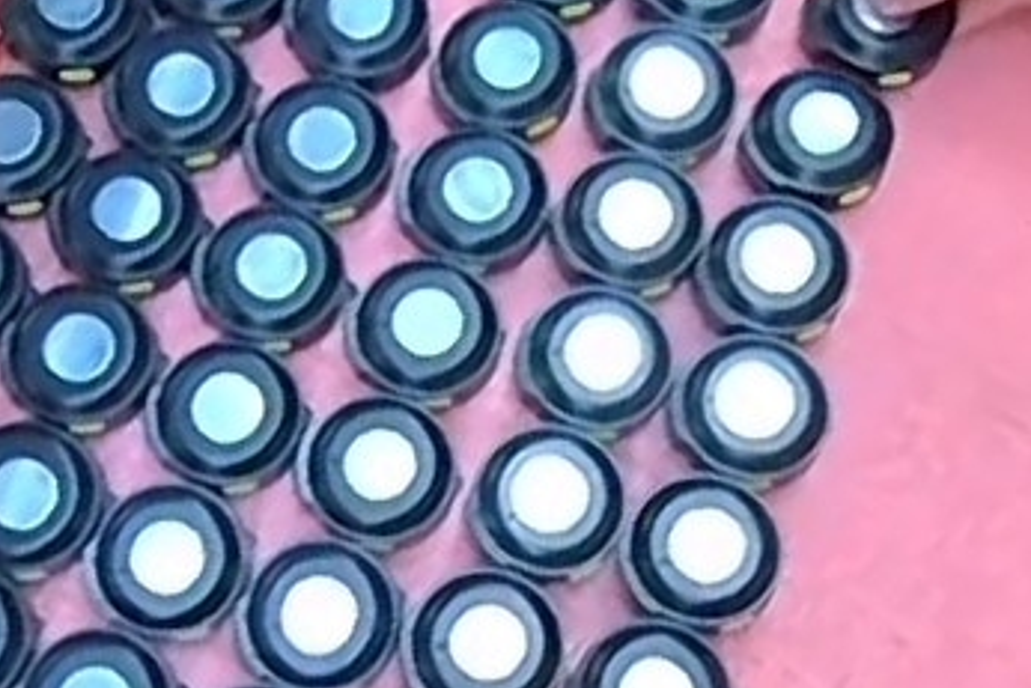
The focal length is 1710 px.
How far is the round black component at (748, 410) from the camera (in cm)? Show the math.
Opposite edges: (668, 411), (829, 411)
Physical size ~ 3.2 cm
Apparent size = 829 - 668 = 161 px
Distance from the camera = focal length * physical size / apparent size = 1710 * 3.2 / 161 = 34.0 cm
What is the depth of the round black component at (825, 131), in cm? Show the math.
Opposite edges: (739, 138), (894, 138)
Physical size ~ 3.2 cm
Apparent size = 894 - 739 = 155 px
Distance from the camera = focal length * physical size / apparent size = 1710 * 3.2 / 155 = 35.3 cm
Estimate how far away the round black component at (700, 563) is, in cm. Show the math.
Opposite edges: (620, 555), (781, 555)
Physical size ~ 3.1 cm
Apparent size = 781 - 620 = 161 px
Distance from the camera = focal length * physical size / apparent size = 1710 * 3.1 / 161 = 32.9 cm
